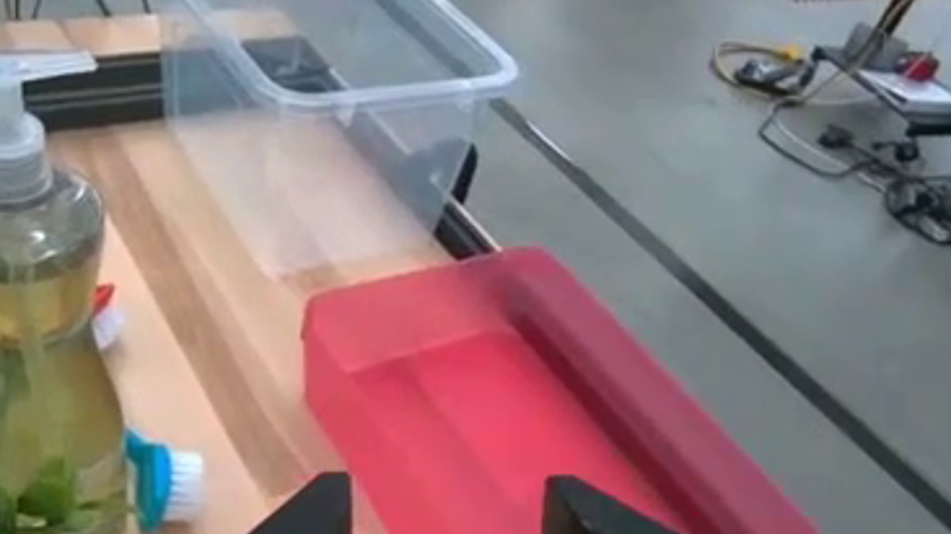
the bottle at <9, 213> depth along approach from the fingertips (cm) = 18.4
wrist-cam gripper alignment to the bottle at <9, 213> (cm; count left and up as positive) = (13.1, 0.3)
